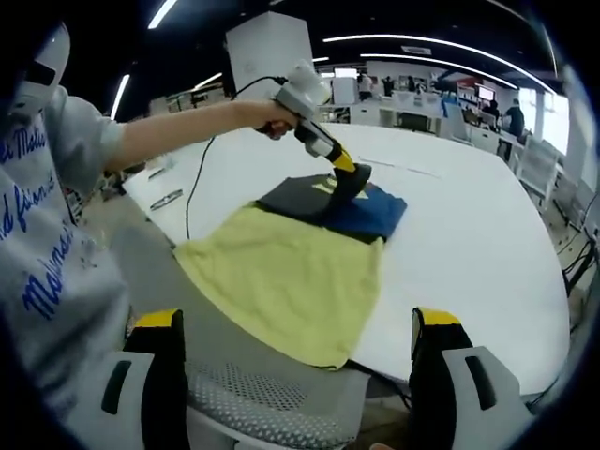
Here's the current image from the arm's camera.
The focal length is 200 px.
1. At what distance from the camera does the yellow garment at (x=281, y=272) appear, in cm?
Depth: 30.9 centimeters.
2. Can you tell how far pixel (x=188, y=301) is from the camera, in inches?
10.6 inches, roughly.
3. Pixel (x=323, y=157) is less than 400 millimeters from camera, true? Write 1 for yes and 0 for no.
0
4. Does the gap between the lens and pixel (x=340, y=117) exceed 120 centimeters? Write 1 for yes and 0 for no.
1
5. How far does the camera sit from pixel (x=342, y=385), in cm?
About 15.0 centimeters from the camera.
